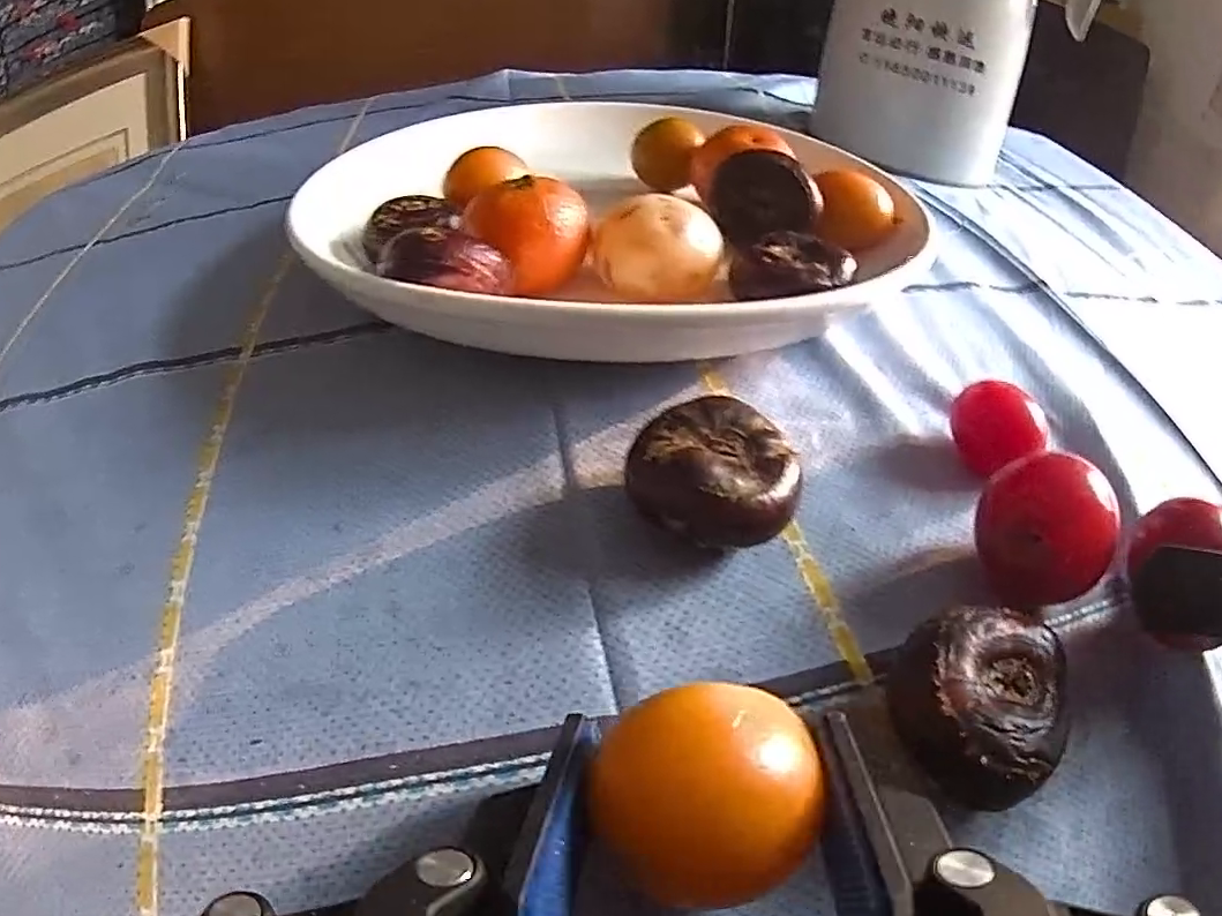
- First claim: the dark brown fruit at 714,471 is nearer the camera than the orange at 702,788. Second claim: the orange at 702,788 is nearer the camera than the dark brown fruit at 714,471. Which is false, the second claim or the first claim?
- the first claim
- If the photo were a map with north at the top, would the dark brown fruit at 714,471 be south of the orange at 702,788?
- no
